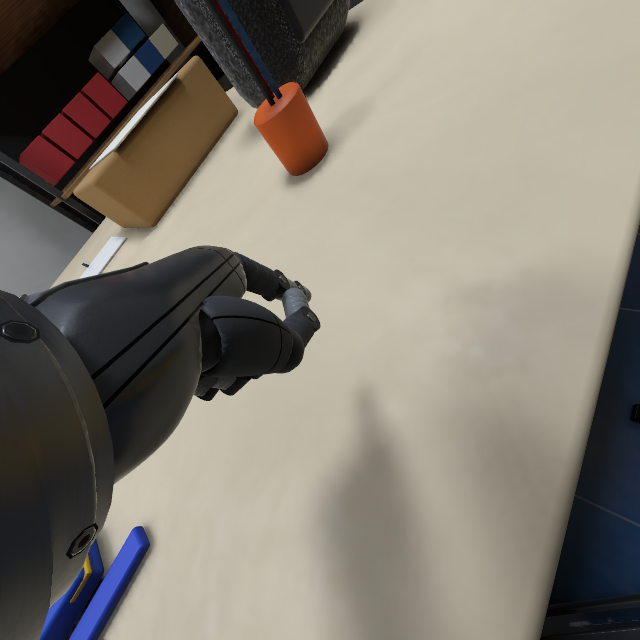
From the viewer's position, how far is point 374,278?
0.288 m

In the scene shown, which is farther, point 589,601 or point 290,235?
point 589,601

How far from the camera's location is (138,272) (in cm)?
7.2

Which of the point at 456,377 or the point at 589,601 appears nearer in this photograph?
the point at 456,377

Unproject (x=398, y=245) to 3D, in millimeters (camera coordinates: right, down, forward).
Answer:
(84, -80, 292)

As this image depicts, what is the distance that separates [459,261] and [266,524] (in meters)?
0.282

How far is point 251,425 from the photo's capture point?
284 mm

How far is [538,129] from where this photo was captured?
0.871ft

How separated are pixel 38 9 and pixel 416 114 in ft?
8.905

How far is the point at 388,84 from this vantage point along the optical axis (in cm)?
47.1

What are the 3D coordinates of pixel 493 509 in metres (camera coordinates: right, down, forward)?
(0.102, 0.112, 0.160)

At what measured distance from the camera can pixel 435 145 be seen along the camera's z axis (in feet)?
1.096

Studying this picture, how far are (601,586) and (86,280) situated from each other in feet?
3.766

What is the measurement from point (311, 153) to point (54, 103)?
9.428 ft

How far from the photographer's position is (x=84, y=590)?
0.284m

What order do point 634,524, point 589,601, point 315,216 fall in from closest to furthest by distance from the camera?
1. point 315,216
2. point 589,601
3. point 634,524

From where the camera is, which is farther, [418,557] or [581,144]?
[581,144]

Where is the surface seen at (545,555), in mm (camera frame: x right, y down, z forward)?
(118, 123, 142)

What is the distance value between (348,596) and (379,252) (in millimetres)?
288

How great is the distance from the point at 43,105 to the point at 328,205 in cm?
296.8

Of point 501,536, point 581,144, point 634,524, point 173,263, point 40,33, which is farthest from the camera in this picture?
point 40,33

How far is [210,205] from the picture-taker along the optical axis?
26.32 inches

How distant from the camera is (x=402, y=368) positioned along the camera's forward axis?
0.746 feet
